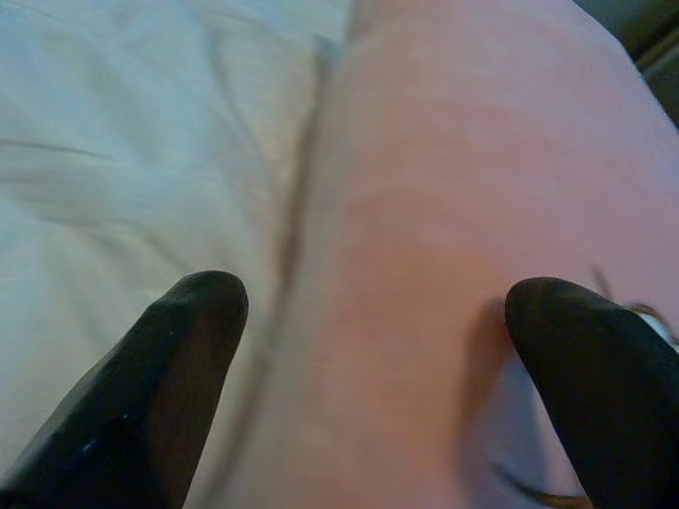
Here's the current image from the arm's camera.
Operator: Point (572, 338) is how far from point (414, 426)? (in cm)
Robot: 3.8 cm
Operator: Need depth of point (260, 48) from the camera. (in cm)
Robot: 32.1 cm
Operator: distance camera point (485, 313)
(in cm)
Robot: 10.7 cm
Operator: Along the viewing direction, how far away is point (553, 245)? (in cm)
Robot: 12.6 cm
Operator: Find the distance between point (528, 452) and the camera. (in cm)
Robot: 9.3 cm
Operator: does point (572, 338) sit closer to the lens than point (438, 124) does
(Y/N)
Robot: Y
Operator: Camera-to-point (414, 426) range? (in cm)
Robot: 9.3 cm
Operator: Could you tell me how far apart point (260, 48) and point (553, 245) really are? (in cm)
Robot: 27.8 cm
